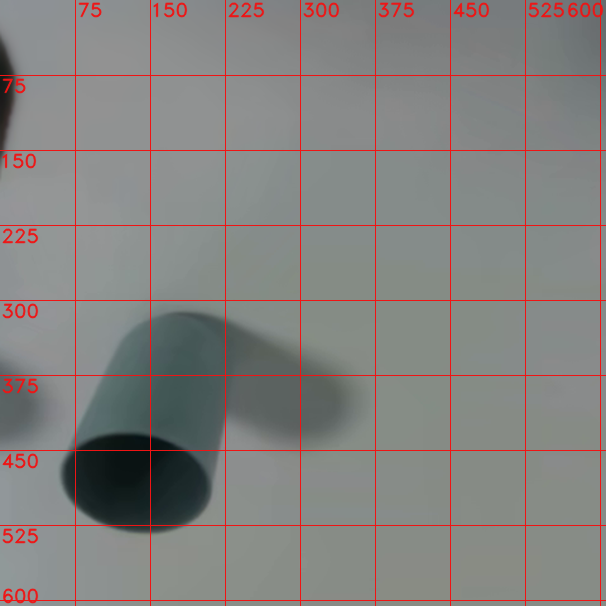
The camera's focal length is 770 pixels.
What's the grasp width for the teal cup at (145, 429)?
about 6.3 cm
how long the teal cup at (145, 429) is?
about 11.3 cm
